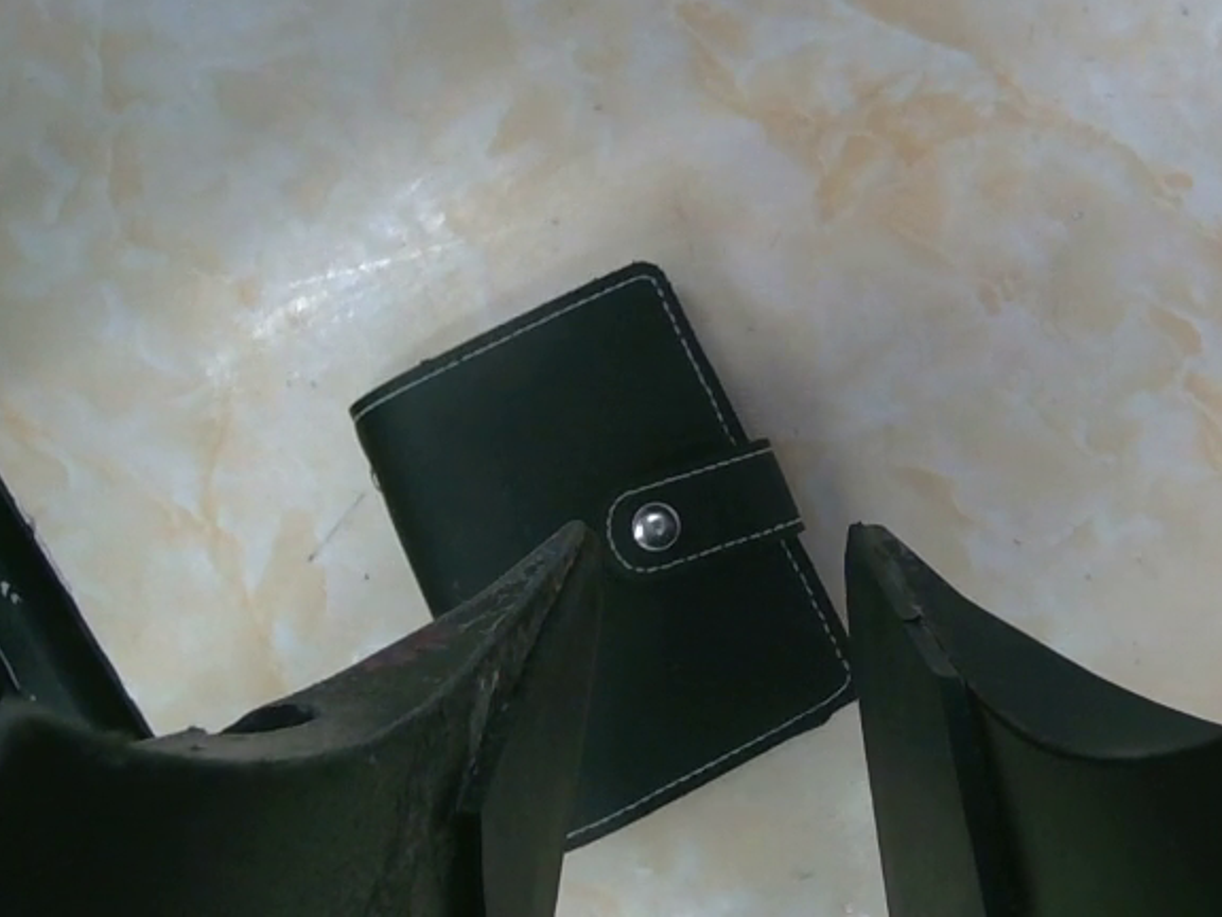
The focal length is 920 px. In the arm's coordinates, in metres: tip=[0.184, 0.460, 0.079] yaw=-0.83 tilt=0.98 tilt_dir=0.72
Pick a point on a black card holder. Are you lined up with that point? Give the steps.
Black card holder: at (567, 423)
Where the gripper would land if lowered vertically: (724, 535)
Offset right in the picture ~ -0.033 m
Offset up in the picture ~ 0.023 m
Picture right, in the arm's axes = (cos(yaw), sin(yaw)) = (cos(-0.83), sin(-0.83)) = (0.675, -0.738)
Picture up, in the arm's axes = (-sin(yaw), cos(yaw)) = (0.738, 0.675)
Move = offset right * picture right + offset up * picture up = -0.033 * (0.675, -0.738) + 0.023 * (0.738, 0.675) = (-0.005, 0.040) m
Target = tip + move = (0.184, 0.460) + (-0.005, 0.040) = (0.179, 0.500) m
Length of the move = sqrt((-0.005)**2 + 0.040**2) = 0.040 m
Lined up (within 0.02 m)? 0.040 >= 0.02, so no
